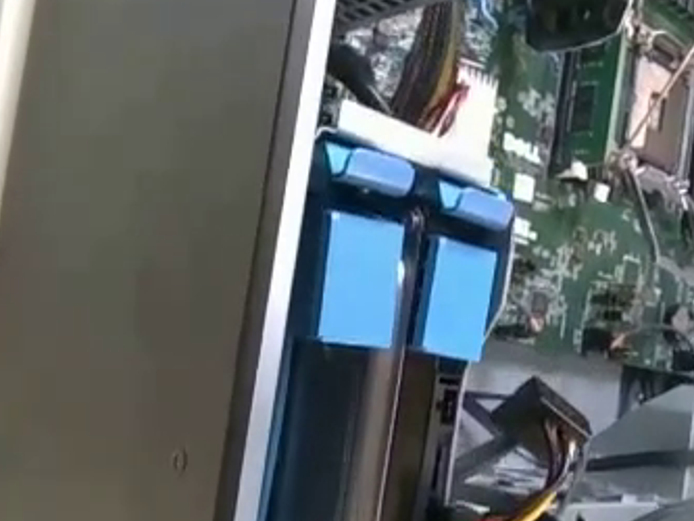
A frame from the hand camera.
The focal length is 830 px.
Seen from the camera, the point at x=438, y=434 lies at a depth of 19.0 cm.
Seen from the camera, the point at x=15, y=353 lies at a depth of 24.6 cm.
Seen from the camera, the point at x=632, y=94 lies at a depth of 44.0 cm.
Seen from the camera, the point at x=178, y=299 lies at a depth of 16.5 cm.
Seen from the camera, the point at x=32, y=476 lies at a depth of 21.6 cm.
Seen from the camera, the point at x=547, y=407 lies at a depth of 19.9 cm.
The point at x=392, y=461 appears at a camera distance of 18.3 cm.
